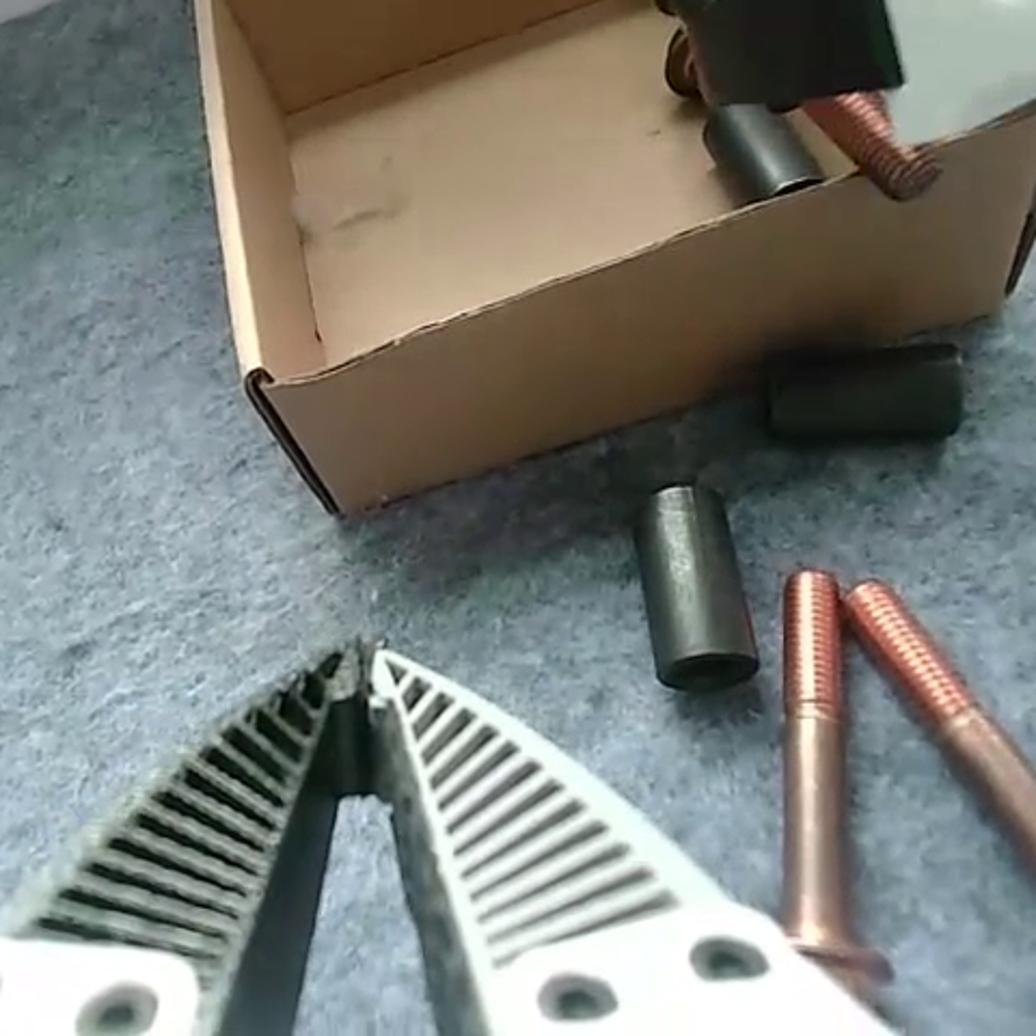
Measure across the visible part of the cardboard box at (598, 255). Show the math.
True size ~ 15.5 cm
Edges: (225, 255), (1024, 255)
Size in pixels = 1024 - 225 = 799 px
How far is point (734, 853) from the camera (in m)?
0.162
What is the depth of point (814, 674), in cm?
16.5
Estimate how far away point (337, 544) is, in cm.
21.5
